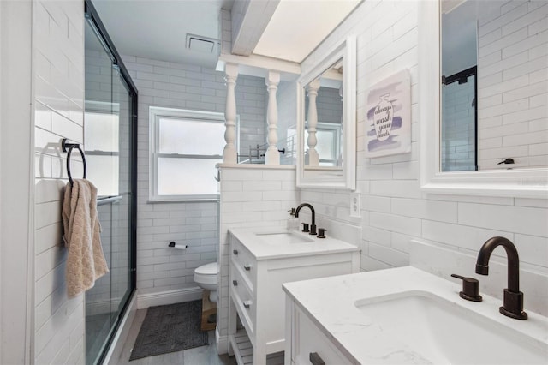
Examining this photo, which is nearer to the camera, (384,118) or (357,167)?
(384,118)

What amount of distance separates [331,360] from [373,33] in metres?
1.44

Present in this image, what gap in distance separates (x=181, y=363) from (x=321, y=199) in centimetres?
153

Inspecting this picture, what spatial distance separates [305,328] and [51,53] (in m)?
1.28

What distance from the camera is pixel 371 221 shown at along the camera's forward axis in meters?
1.32

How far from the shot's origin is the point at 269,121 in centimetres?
204

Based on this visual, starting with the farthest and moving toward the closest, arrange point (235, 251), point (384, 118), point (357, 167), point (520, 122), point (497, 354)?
point (235, 251), point (357, 167), point (384, 118), point (520, 122), point (497, 354)

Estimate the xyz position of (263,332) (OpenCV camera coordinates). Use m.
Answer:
(-0.05, 0.73, 1.23)

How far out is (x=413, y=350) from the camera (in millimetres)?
529

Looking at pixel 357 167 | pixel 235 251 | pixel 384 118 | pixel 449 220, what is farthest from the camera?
pixel 235 251

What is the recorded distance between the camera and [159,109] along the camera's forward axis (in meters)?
2.69

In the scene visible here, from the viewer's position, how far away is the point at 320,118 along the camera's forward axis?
5.90 feet

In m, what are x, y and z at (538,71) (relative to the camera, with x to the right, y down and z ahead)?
(0.72, -0.30, 0.69)

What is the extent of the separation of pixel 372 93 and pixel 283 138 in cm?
134

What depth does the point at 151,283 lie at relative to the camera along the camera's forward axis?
8.57 feet

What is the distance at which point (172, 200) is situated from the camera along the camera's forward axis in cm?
269

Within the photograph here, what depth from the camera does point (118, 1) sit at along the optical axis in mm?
1843

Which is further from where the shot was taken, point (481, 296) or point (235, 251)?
point (235, 251)

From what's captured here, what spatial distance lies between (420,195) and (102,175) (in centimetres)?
184

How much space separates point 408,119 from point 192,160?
7.76ft

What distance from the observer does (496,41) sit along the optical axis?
0.79 meters

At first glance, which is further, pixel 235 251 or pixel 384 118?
pixel 235 251

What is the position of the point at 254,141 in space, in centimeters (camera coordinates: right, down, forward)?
(-23, -48, 297)
